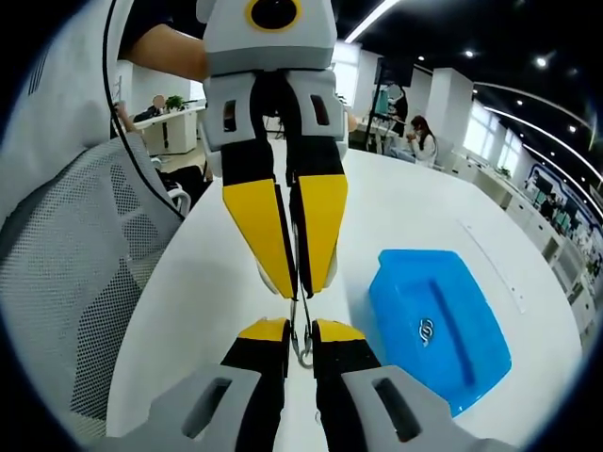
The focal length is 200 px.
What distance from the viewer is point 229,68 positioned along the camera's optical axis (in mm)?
83

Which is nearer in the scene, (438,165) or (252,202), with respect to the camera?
(252,202)

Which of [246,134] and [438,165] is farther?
[438,165]

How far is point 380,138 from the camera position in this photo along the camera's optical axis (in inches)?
79.77

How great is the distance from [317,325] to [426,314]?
0.165 m

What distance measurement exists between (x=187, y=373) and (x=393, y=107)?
2.176m

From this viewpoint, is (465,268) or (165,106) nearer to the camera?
(465,268)

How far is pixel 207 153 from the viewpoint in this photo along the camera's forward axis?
0.079 m

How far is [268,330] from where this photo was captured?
86mm

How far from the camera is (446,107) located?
2.540 metres

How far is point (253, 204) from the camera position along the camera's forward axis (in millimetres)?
73

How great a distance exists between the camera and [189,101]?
302.2cm

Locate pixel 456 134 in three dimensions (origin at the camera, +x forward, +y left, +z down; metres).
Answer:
(2.838, -3.162, -1.989)

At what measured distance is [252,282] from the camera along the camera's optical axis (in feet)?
0.652

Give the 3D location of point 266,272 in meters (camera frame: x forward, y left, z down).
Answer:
(0.073, 0.014, 0.016)

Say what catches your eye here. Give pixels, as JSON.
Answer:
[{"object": "small ring", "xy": [302, 356]}, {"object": "mesh chair", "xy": [89, 282]}]

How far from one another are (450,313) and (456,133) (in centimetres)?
450.9

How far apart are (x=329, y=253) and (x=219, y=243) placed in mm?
197
